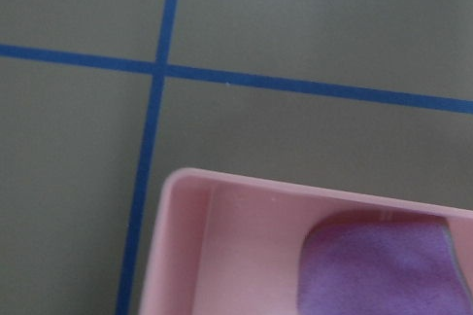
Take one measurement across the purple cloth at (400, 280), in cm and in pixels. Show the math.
Real span ≈ 12.4 cm
Opposite edges: (299, 280), (463, 280)
Apparent span = 463 − 299 = 164 px
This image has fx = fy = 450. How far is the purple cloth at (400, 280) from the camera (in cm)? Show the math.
Depth = focal length × real span / apparent span = 450 × 12.4 / 164 = 34.0 cm
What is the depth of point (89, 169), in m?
0.359
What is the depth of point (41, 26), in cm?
37.5
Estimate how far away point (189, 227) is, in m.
0.306
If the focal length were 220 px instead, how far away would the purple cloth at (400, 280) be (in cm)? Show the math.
Depth = focal length × real span / apparent span = 220 × 12.4 / 164 = 16.6 cm
